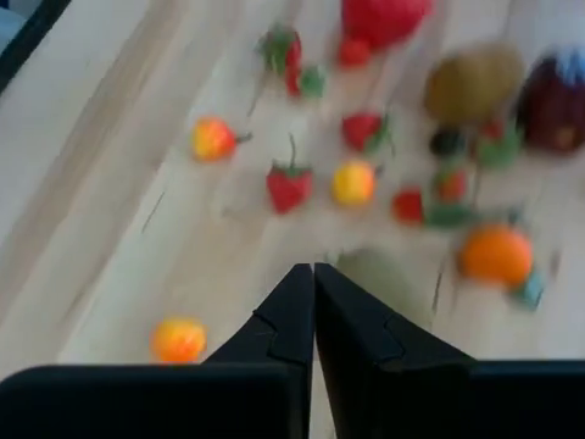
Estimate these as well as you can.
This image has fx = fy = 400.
quick one: does the orange seen at column 495, row 255 move right or left to get to the strawberry seen at column 365, row 126? Left
Is the strawberry seen at column 365, row 126 less than 2cm in width? Yes or no? No
To get to the strawberry seen at column 365, row 126, what vertical direction in the photo does the orange seen at column 495, row 255 need to move in? Up
